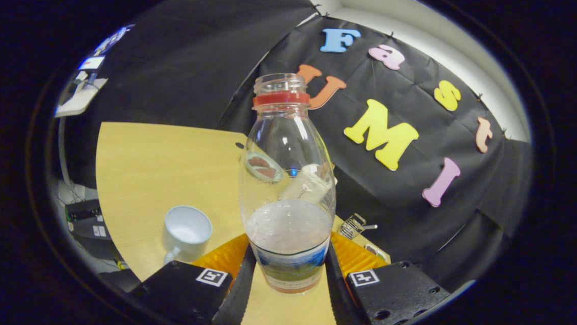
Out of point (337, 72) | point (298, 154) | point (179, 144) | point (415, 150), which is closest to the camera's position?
point (298, 154)

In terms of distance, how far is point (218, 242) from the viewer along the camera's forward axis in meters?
0.31

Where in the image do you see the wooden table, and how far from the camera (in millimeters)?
(163,168), 407 millimeters

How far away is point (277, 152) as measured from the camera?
0.08 meters

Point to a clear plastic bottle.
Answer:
[287, 184]

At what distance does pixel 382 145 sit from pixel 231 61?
42.07 inches

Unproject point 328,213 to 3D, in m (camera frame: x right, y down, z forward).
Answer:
(0.023, 0.033, 0.090)

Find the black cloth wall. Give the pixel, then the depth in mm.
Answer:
[417, 184], 661 mm

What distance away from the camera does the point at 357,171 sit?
2.574ft

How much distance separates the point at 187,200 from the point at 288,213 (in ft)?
1.29

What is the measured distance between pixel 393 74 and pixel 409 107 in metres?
0.27

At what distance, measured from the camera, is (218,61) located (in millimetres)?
778

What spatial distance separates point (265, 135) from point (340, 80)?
0.99m

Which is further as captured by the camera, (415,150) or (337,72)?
(337,72)

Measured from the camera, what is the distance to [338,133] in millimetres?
830

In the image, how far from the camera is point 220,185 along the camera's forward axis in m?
0.50

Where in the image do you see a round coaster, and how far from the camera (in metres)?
(263, 166), 0.083 metres

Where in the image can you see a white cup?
(187,232)

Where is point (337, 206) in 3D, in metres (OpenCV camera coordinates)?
(0.254, 0.262, 0.810)

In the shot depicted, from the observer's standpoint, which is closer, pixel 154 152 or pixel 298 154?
pixel 298 154

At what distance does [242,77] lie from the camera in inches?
39.07

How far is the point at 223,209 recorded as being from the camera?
16.18 inches
